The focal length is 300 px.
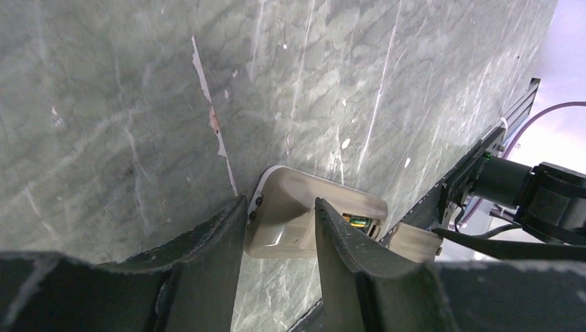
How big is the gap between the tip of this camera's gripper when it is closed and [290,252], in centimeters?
4.2

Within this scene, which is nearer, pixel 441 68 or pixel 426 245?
pixel 426 245

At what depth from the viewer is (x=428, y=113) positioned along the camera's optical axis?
0.271 metres

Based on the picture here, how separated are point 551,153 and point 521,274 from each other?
0.764m

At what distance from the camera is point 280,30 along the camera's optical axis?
0.132 m

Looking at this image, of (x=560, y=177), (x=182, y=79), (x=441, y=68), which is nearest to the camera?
(x=182, y=79)

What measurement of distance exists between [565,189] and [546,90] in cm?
34.0

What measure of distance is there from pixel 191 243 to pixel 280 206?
76 millimetres

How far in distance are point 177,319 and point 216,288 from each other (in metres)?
0.026

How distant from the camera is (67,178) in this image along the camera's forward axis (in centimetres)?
9.6

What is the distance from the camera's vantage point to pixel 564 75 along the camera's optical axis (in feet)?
1.760

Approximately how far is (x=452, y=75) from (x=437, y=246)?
16.3cm

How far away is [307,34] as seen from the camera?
0.143m

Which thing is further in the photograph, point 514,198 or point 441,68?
point 514,198

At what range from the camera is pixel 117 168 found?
0.106m

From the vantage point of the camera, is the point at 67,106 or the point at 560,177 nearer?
the point at 67,106

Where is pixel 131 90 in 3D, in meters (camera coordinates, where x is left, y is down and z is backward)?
(0.054, -0.026, -0.100)

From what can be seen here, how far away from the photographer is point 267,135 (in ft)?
0.487

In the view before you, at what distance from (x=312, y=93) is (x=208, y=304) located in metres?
0.116

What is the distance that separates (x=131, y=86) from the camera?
100 millimetres

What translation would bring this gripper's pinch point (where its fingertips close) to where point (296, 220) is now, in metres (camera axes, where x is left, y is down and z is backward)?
(-0.008, 0.012, -0.018)

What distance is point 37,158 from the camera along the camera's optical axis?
0.293ft

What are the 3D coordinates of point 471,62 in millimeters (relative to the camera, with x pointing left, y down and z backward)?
(-181, -106, -298)

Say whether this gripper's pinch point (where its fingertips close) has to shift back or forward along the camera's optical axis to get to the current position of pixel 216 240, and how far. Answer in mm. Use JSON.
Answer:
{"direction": "back", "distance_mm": 60}

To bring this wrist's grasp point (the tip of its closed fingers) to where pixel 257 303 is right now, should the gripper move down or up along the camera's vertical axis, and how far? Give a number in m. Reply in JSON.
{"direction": "down", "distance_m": 0.071}

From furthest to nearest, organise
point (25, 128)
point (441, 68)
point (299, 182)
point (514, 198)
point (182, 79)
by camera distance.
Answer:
point (514, 198), point (441, 68), point (299, 182), point (182, 79), point (25, 128)

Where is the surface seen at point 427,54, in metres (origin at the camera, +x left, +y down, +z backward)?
(-0.105, -0.088, -0.231)
